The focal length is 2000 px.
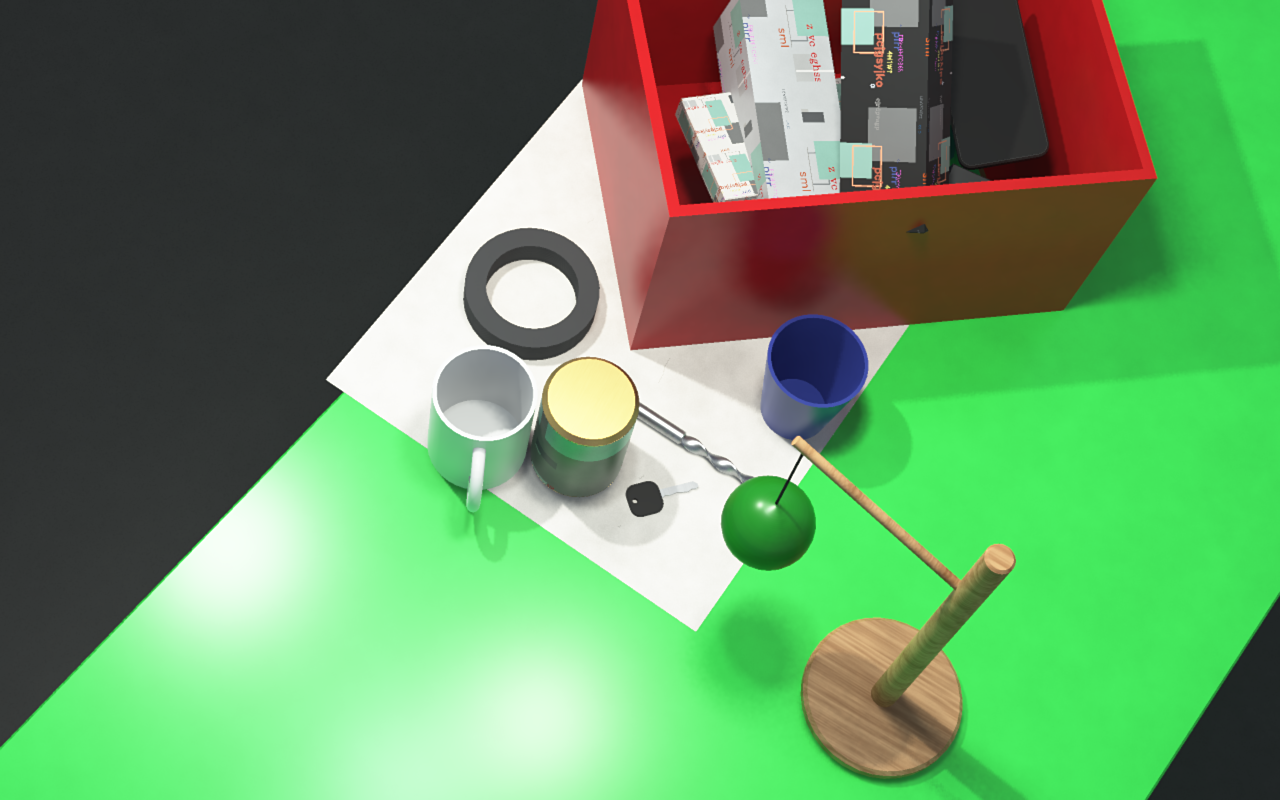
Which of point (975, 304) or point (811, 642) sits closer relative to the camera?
point (811, 642)

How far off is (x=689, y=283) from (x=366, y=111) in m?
1.343

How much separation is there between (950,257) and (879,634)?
11.91 inches

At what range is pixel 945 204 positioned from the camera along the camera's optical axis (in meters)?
1.502

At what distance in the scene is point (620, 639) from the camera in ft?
5.058

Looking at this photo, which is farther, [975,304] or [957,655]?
[975,304]

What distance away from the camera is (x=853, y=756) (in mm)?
1513

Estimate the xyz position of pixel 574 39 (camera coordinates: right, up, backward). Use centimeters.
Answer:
(-9.4, 52.0, -288.7)

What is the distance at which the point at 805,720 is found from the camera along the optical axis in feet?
5.035

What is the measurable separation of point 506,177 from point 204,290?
1050 mm

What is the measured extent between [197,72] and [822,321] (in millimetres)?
1471

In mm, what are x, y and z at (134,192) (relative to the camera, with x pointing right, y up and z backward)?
(-678, 278, -2688)

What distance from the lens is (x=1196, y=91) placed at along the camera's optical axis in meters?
1.837

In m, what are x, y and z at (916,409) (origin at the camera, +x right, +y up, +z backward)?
(0.229, -0.008, -1.660)

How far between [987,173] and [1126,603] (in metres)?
0.403

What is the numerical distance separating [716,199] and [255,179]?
1.295 m

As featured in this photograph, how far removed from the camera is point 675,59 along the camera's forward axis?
5.648 feet

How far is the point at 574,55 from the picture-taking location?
287.5 centimetres

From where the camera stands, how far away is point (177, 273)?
264.7 centimetres

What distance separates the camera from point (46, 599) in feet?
8.005
